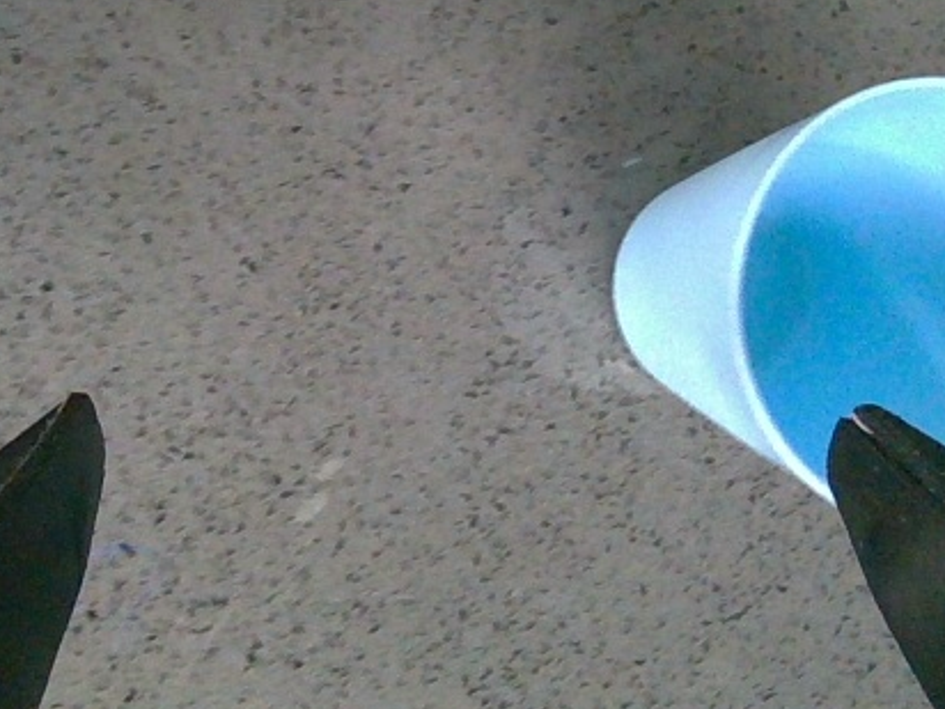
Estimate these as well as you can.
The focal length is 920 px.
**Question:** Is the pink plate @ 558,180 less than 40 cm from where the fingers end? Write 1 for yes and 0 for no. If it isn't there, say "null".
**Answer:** null

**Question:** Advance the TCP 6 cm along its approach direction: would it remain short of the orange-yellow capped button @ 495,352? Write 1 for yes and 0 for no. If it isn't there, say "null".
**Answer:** null

